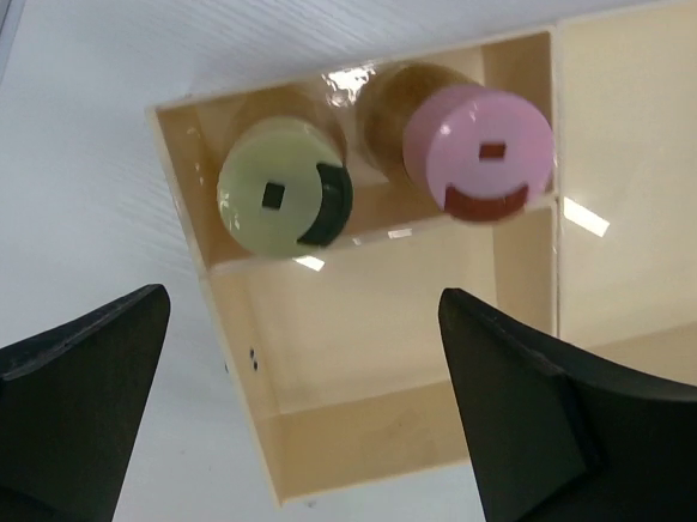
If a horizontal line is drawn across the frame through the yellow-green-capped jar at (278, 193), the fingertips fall below it.
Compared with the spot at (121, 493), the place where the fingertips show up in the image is higher.
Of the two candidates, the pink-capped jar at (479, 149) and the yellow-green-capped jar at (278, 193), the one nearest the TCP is the yellow-green-capped jar.
